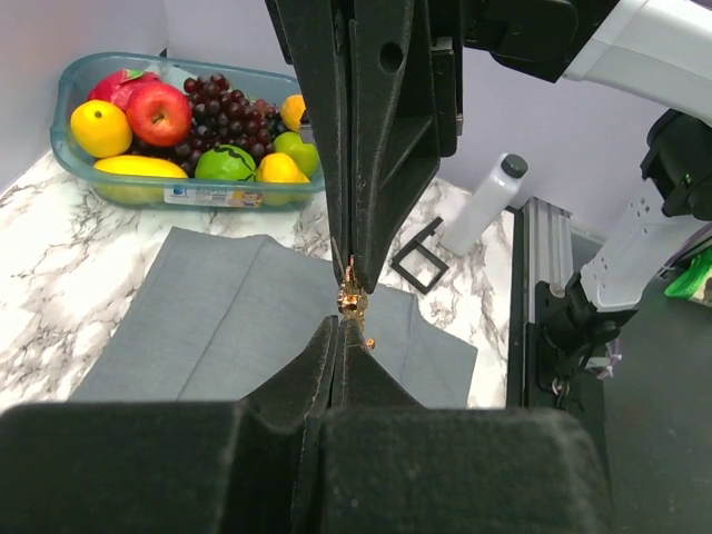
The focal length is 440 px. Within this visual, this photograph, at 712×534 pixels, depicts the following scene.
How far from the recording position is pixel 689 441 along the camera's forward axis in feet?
2.15

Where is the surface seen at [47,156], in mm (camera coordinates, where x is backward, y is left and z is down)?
(-584, 422, -157)

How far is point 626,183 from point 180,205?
76.3 centimetres

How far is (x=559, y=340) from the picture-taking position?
64.8cm

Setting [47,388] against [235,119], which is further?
[235,119]

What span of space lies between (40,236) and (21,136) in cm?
13.3

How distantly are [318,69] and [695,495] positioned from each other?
0.77m

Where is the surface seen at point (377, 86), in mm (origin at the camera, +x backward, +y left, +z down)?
(-148, -6, -64)

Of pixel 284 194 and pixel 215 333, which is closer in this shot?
pixel 215 333

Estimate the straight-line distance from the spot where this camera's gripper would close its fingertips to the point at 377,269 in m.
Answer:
0.03

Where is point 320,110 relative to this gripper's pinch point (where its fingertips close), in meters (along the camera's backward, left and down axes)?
(-0.006, 0.007, -0.077)

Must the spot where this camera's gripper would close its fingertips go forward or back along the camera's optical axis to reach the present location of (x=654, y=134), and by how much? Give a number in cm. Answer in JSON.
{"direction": "forward", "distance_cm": 25.5}

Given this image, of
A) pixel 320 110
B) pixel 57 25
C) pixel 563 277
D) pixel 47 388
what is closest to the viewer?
pixel 320 110

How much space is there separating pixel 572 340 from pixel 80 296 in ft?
2.13

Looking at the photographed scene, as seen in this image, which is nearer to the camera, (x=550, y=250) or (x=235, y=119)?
(x=235, y=119)

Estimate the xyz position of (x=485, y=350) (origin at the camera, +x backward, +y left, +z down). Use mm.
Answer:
(-635, -185, 115)

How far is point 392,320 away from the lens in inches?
23.84

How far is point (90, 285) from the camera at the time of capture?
0.51m

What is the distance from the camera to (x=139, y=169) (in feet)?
1.77

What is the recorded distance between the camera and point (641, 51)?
26.2cm

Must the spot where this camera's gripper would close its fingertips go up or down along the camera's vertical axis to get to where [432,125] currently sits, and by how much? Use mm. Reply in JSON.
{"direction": "up", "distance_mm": 82}

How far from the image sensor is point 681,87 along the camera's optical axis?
28.7 centimetres

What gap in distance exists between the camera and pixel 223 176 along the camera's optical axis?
22.33 inches

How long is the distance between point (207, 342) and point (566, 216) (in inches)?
28.43

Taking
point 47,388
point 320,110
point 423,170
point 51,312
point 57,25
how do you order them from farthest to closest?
point 57,25 → point 51,312 → point 47,388 → point 423,170 → point 320,110

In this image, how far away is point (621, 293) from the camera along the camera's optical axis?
528mm

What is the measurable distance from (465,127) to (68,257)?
2.119ft
